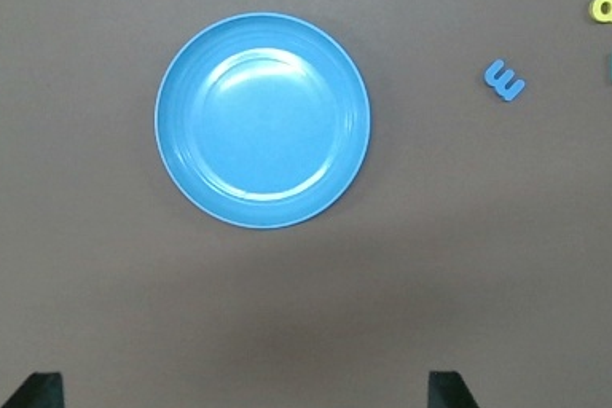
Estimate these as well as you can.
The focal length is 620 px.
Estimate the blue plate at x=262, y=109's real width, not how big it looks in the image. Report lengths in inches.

7.8

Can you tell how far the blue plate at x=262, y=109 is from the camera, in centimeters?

58.3

